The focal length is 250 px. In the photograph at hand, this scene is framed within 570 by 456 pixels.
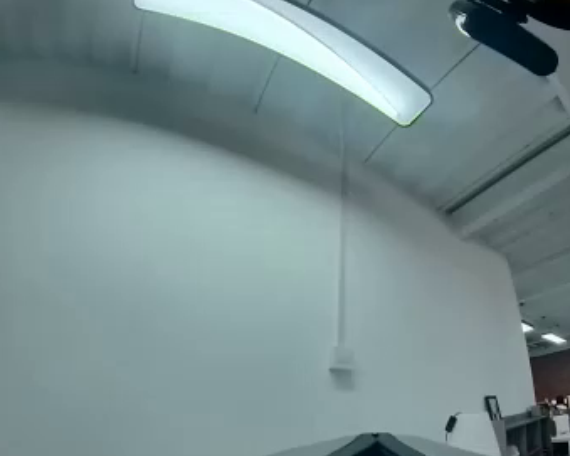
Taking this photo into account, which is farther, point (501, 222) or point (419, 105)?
point (501, 222)

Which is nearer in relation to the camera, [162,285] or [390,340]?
[162,285]

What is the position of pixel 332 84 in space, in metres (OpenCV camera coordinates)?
(0.205, -0.771, 1.355)

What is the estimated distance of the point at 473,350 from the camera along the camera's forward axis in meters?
1.089

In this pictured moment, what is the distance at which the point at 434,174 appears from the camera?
1547 millimetres

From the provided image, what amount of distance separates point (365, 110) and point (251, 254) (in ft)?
3.354

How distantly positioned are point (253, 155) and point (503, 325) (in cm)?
202.5

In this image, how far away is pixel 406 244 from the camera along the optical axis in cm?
134.9

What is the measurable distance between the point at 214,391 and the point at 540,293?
371.1 centimetres

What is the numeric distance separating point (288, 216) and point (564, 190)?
2.013 m

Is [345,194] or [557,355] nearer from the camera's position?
[345,194]

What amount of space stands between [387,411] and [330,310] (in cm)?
48.7

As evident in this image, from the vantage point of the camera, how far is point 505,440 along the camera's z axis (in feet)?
2.086

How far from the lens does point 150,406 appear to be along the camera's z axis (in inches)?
24.53

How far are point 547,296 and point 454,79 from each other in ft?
10.326

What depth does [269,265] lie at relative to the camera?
1.000 metres

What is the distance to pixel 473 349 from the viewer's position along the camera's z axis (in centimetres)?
109.5

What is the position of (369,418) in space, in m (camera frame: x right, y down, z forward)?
(0.280, 0.709, 0.738)

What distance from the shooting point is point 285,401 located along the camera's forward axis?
721 millimetres

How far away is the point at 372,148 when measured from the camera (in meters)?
1.556

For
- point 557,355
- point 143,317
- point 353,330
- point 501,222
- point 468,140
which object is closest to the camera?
point 143,317

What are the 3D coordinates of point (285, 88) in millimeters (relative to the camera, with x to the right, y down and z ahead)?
(-32, -762, 1431)

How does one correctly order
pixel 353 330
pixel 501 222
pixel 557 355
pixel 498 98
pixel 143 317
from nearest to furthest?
pixel 143 317
pixel 353 330
pixel 498 98
pixel 501 222
pixel 557 355
